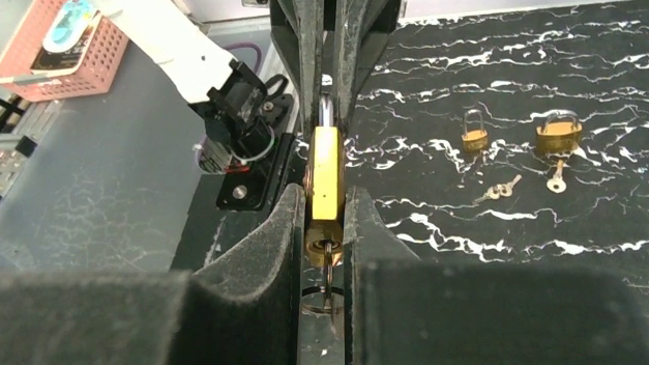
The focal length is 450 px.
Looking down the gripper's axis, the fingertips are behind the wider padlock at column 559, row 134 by 24.3 cm.
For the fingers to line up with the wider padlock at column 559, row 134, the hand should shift 24.1 cm right.
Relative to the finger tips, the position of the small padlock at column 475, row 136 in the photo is higher.
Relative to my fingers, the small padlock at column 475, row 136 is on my right.
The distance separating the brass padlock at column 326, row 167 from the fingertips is 2.0 cm.
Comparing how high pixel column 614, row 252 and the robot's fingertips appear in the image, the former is lower.
